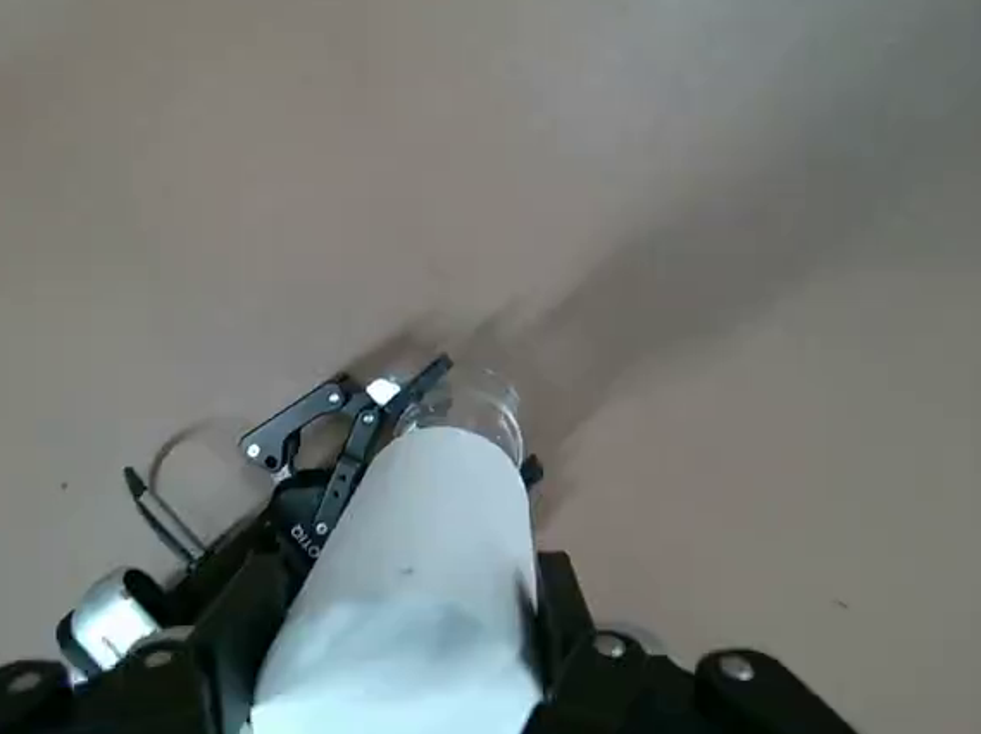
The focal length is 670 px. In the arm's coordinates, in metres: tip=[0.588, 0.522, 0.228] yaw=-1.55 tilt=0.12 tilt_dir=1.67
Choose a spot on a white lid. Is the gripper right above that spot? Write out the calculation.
White lid: at (412, 593)
Going straight down, the gripper lands at: (412, 572)
Gap right in the picture ~ 0.007 m
Gap up in the picture ~ 0.014 m (measured parallel to the ground, though from here the point appears below the landing spot)
Picture right, in the arm's axes = (cos(yaw), sin(yaw)) = (cos(-1.55), sin(-1.55)) = (0.021, -1.000)
Picture up, in the arm's axes = (-sin(yaw), cos(yaw)) = (1.000, 0.021)
Move = gap right * picture right + gap up * picture up = 0.007 * (0.021, -1.000) + 0.014 * (1.000, 0.021) = (0.014, -0.007) m
Target = tip + move = (0.588, 0.522) + (0.014, -0.007) = (0.602, 0.515) m
Distance to move = sqrt(0.014**2 + (-0.007)**2) = 0.016 m
Lined up (within 0.02 m)? 0.016 < 0.02, so yes
